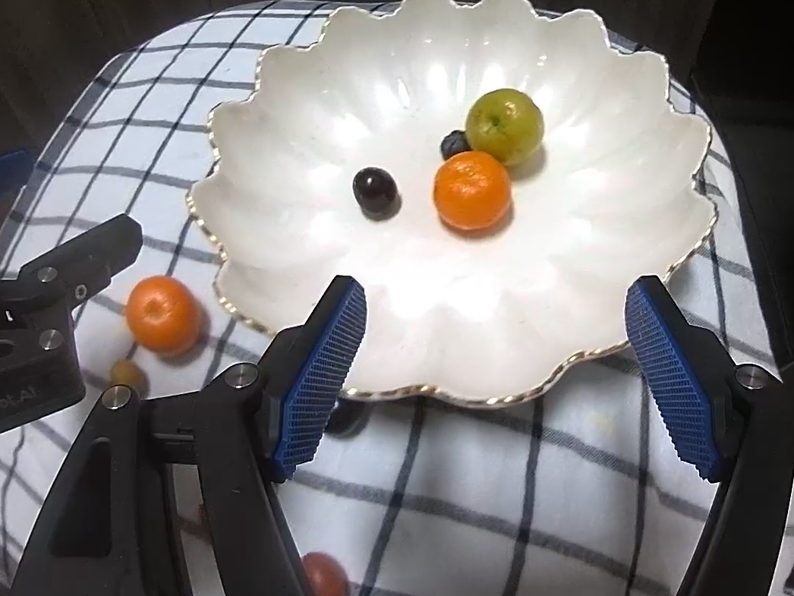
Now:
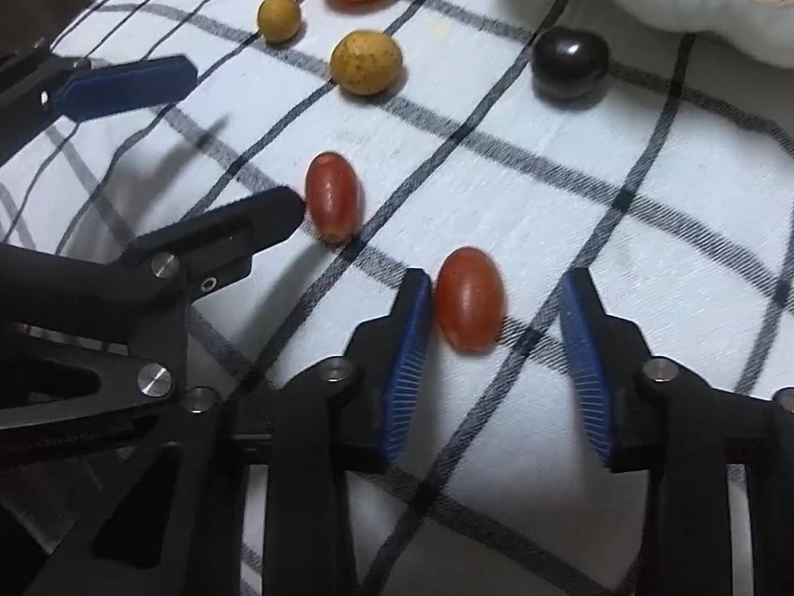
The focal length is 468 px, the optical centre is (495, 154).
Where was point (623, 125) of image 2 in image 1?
[386, 442]
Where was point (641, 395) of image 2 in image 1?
on the gripper
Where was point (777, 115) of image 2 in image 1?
hidden
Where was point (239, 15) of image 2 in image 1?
[94, 360]
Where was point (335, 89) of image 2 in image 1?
hidden
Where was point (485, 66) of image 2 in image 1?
hidden
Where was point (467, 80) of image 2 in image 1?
hidden
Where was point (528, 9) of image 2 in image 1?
hidden
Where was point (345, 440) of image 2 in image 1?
on the gripper
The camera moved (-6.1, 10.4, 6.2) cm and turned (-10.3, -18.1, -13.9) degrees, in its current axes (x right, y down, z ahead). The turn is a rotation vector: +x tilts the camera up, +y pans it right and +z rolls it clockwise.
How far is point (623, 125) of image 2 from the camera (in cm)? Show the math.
Same point in image 1: (386, 442)
Lens distortion: too large to triangulate
Estimated depth ≈ 16.2 cm
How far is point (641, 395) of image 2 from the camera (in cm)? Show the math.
Same point in image 1: it moves with the camera, so can't triangulate
Estimated depth ≈ 6.4 cm
